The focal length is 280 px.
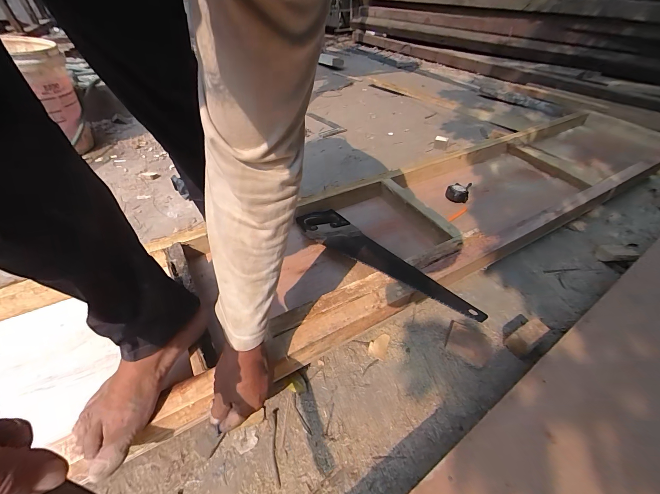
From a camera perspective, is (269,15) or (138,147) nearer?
(269,15)

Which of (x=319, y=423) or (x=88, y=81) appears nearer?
(x=319, y=423)

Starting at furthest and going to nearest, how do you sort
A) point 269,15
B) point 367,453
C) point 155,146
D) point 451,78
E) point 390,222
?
point 451,78, point 155,146, point 390,222, point 367,453, point 269,15

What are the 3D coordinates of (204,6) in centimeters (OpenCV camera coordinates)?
(-7.9, -15.0, 17.8)

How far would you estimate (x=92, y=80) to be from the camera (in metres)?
1.32

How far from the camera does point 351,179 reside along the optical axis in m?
1.17

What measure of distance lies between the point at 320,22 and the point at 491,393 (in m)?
0.60

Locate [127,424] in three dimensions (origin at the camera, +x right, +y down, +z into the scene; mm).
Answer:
(-253, 222, 356)

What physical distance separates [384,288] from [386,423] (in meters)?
0.23

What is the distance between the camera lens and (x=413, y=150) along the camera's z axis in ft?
4.21

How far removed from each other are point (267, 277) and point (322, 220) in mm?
455

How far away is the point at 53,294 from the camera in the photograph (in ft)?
1.87

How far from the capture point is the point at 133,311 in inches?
14.04

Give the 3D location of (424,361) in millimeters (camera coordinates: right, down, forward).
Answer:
(185, 226, 560)

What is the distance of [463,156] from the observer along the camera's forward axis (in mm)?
1006

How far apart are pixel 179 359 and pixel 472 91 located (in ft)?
6.82

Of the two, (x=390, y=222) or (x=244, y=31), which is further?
(x=390, y=222)

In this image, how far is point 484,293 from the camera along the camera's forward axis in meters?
0.69

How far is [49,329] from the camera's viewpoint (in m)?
0.54

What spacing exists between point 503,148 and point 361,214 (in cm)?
65.8

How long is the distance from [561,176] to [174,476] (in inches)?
50.08

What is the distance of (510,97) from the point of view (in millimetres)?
1713

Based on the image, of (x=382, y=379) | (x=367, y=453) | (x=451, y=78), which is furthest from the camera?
(x=451, y=78)
